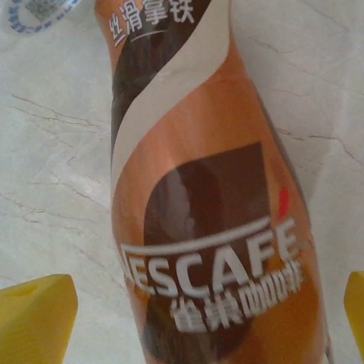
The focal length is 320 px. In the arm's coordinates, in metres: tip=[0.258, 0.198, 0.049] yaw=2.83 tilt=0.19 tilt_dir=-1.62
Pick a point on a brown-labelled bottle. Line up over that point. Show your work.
Brown-labelled bottle: pixel (201, 218)
Spot straight below the gripper: (209, 290)
Error right in the image ~ -0.001 m
Error up in the image ~ 0.030 m
Image right, in the arm's axes = (cos(yaw), sin(yaw)) = (cos(2.83), sin(2.83)) = (-0.952, 0.307)
Image up, in the arm's axes = (-sin(yaw), cos(yaw)) = (-0.307, -0.952)
Move = error right * image right + error up * image up = -0.001 * (-0.952, 0.307) + 0.030 * (-0.307, -0.952) = (-0.008, -0.029) m
Goal = tip + move = (0.258, 0.198) + (-0.008, -0.029) = (0.250, 0.169) m
Length of the move = sqrt((-0.008)**2 + (-0.029)**2) = 0.030 m
Already lined up (within 0.02 m)? 0.030 >= 0.02, so no
